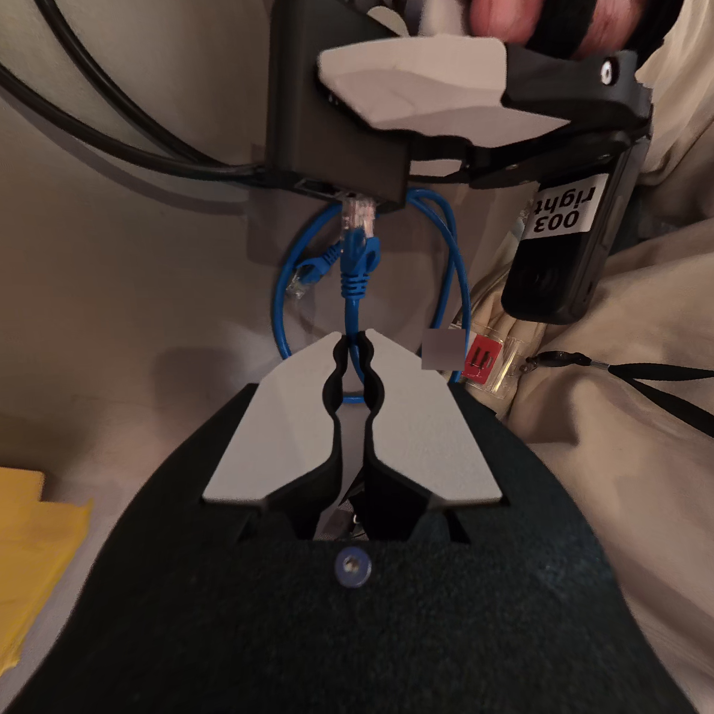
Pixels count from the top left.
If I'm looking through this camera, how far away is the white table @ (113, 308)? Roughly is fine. 6in.
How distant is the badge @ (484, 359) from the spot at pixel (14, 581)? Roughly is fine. 14in.
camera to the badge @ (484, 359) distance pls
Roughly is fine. 13in.
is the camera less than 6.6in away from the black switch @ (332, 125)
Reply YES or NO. YES.
